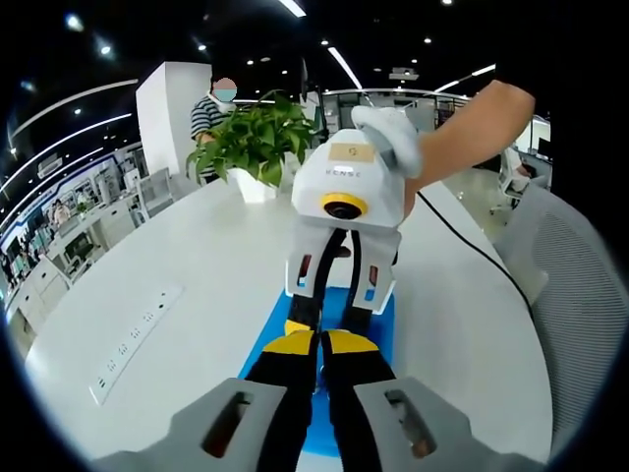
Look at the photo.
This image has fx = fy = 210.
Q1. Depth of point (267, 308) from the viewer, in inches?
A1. 10.7 in

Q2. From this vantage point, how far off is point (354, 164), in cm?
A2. 10.4 cm

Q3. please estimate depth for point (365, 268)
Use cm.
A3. 15.4 cm

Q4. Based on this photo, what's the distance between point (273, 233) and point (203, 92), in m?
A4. 3.509 m

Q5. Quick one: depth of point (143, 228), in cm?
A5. 62.6 cm

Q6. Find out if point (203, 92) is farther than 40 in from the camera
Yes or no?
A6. yes

